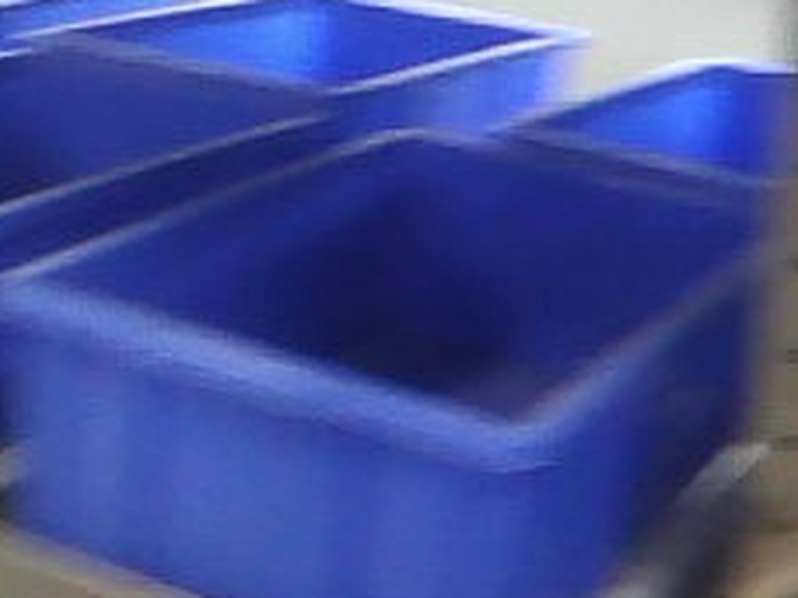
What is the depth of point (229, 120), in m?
1.524
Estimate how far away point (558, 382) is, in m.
1.332
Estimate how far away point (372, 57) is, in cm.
196.8
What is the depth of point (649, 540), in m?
0.981
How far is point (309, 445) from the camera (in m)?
0.965
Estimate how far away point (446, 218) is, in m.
1.373
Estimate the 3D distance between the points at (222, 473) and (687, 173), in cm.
47.4
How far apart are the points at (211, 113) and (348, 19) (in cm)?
43.9
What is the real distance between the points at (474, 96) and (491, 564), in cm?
70.7
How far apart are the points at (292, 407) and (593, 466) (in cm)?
18.6
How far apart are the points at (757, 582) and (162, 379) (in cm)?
38.8
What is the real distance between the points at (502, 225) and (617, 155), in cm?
11.4
